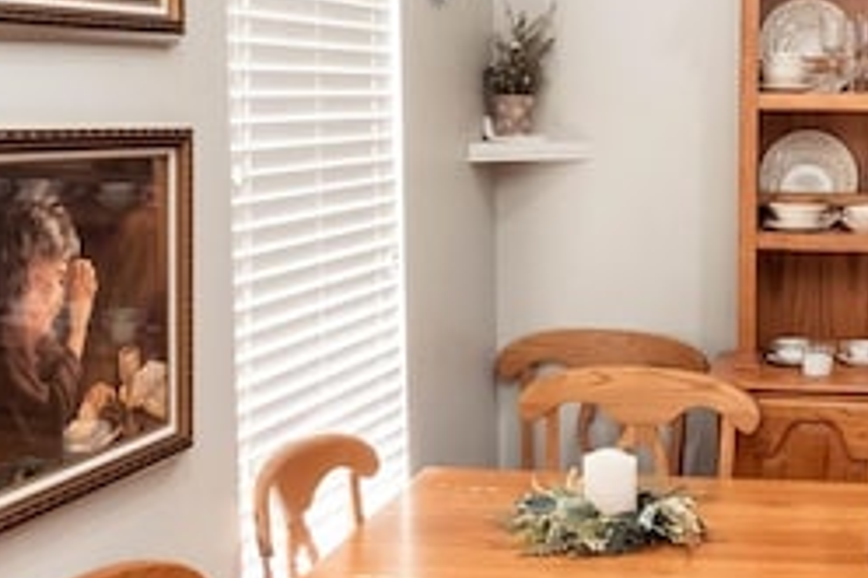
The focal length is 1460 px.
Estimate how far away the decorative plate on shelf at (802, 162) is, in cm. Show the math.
Endpoints: (759, 162), (857, 164)
Real size ≈ 26.3 cm
Size in pixels = √((857 - 759)² + (164 - 162)²) = 98 px
Distance from the camera = focal length · real size / size in pixels = 1460 · 26.3 / 98 = 391.8 cm
